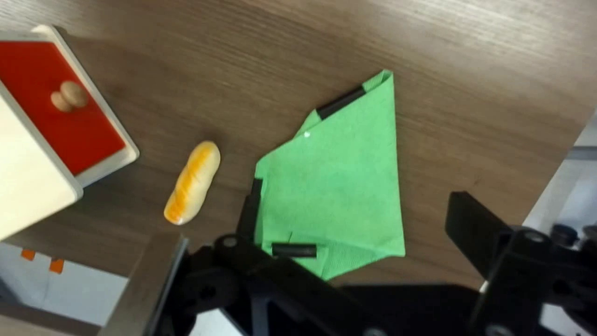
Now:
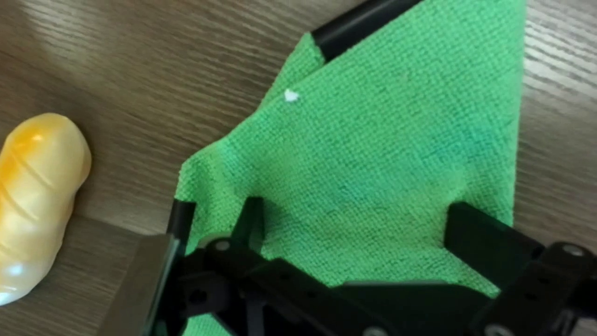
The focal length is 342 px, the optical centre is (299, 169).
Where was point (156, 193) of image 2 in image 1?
[249, 171]
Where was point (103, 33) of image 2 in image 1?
[226, 101]
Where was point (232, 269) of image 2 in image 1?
on the gripper
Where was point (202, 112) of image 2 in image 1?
[271, 134]
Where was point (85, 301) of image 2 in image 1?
[214, 223]
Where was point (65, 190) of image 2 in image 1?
[213, 171]
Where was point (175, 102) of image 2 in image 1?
[259, 130]
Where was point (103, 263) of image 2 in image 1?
[224, 204]
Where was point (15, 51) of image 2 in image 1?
[184, 109]
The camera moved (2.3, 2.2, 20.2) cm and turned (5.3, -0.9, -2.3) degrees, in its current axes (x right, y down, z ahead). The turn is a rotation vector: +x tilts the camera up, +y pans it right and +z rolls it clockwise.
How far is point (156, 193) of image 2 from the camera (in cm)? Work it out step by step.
In image 1: (249, 171)
Lens distortion: small
With the camera's turn undone = (249, 171) rotated by (-5.3, 0.9, 2.3) degrees = (254, 201)
Disparity in x = 254 − 156 = 98 px
Pixels from centre = 254 − 299 = -45 px
Depth = (focal length × move right − pixels from centre × move ahead) / disparity = (342 × 2.3 − (-45) × 20.2) / 98 = (786.6 − (-909)) / 98 = 1695.6 / 98 = 17.3 cm
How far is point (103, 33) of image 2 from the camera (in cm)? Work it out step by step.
In image 1: (226, 101)
Lens distortion: small
With the camera's turn undone = (226, 101) rotated by (-5.3, 0.9, 2.3) degrees = (235, 131)
Disparity in x = 235 − 103 = 132 px
Pixels from centre = 235 − 299 = -64 px
Depth = (focal length × move right − pixels from centre × move ahead) / disparity = (342 × 2.3 − (-64) × 20.2) / 132 = (786.6 − (-1292.8)) / 132 = 2079.4 / 132 = 15.8 cm
